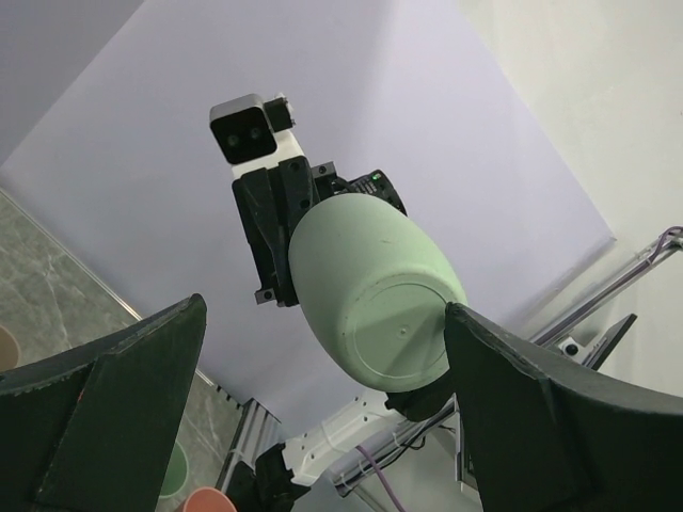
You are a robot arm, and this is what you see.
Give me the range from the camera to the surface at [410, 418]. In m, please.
0.58
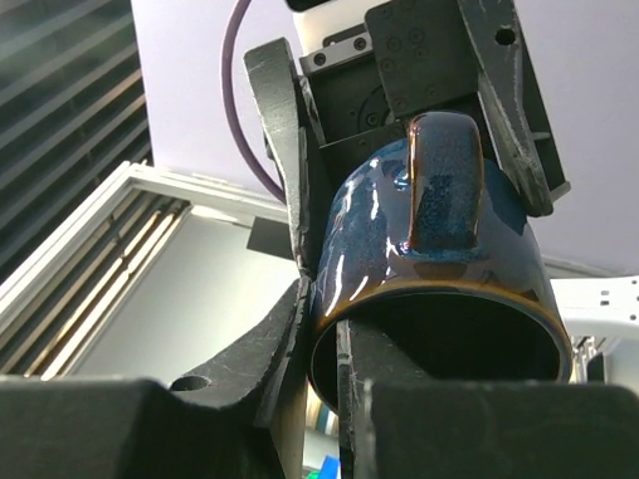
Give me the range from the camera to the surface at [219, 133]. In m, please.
0.82
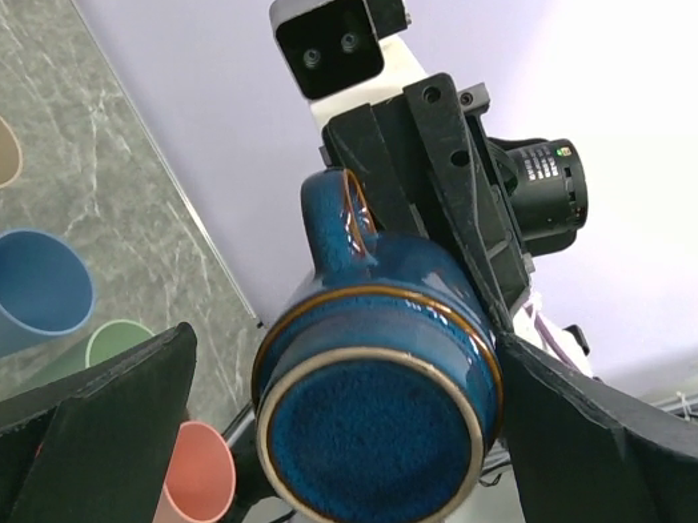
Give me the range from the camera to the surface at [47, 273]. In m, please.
0.43
